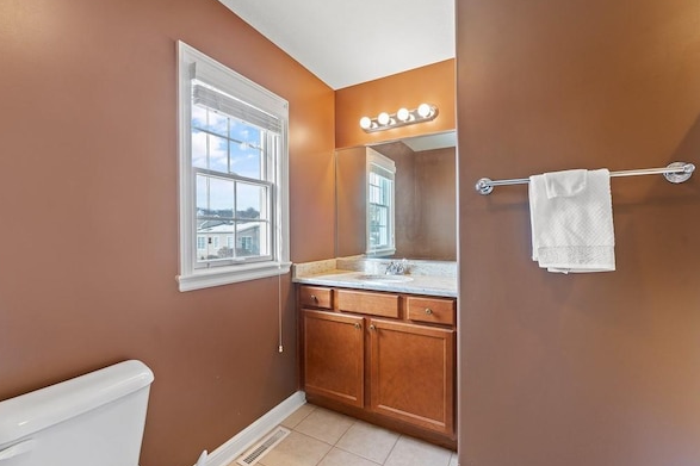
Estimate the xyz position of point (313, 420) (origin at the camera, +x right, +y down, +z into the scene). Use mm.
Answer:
(-242, 1227, 2048)

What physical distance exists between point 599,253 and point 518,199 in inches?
13.6

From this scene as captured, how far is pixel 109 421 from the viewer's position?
101cm

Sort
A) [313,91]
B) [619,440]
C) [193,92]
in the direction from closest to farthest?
[619,440], [193,92], [313,91]

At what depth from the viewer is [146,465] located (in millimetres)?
1323

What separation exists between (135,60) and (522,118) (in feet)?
5.33

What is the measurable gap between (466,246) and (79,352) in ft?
5.17

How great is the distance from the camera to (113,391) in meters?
1.02

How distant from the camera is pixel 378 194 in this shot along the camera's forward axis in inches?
101

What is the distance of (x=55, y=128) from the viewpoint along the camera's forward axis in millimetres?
1086

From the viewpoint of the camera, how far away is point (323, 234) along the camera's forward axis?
254 cm

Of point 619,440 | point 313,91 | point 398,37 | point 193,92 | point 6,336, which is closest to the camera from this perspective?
point 6,336

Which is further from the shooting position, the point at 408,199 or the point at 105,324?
the point at 408,199

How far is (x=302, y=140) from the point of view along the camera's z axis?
232 cm

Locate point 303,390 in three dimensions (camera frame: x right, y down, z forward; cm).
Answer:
(-33, 111, 221)

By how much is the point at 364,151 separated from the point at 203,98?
1323 mm

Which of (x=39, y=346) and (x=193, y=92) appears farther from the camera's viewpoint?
(x=193, y=92)

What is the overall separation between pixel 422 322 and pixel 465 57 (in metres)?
1.33

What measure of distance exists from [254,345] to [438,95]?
210 centimetres

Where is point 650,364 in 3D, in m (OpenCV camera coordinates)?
(1.08, 0.47, 1.14)

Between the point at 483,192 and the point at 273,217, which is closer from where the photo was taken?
the point at 483,192

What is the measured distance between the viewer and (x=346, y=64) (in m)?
2.34

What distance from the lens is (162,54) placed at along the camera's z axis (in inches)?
56.5
